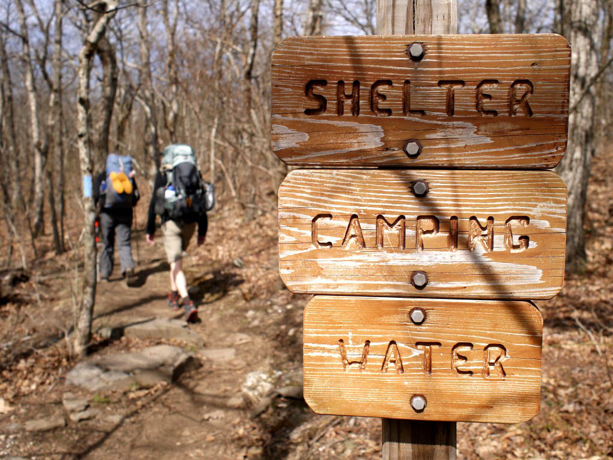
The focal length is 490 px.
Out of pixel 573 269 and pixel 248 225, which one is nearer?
pixel 573 269

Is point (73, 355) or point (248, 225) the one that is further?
point (248, 225)

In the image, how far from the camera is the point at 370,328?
1.51 meters

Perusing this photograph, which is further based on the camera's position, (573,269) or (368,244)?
(573,269)

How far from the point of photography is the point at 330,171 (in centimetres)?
150

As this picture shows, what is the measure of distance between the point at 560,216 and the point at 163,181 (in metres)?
5.41

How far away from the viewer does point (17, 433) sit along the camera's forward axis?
3867 millimetres

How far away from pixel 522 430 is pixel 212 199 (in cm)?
432

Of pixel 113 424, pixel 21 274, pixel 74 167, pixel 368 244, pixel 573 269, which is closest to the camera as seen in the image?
pixel 368 244

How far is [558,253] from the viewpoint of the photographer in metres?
1.44

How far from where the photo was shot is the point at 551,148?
1425 mm

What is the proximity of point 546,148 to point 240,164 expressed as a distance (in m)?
13.5

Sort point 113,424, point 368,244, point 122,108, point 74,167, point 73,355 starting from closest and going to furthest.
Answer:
point 368,244
point 113,424
point 73,355
point 122,108
point 74,167

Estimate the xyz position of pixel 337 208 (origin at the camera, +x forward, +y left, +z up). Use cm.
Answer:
(149, -9, 6)

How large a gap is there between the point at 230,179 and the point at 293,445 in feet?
30.6

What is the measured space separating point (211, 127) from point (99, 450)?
989 cm

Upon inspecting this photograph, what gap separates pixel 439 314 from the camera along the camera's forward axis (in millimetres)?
1497

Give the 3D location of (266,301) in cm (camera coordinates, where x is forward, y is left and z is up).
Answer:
(733, 59, -107)

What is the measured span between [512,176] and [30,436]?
161 inches

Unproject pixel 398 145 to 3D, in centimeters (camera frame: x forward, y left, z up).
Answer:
(148, -28, 26)

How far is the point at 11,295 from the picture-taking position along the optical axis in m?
7.30

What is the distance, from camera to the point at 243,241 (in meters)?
11.2

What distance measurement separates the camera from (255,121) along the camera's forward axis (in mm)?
8836
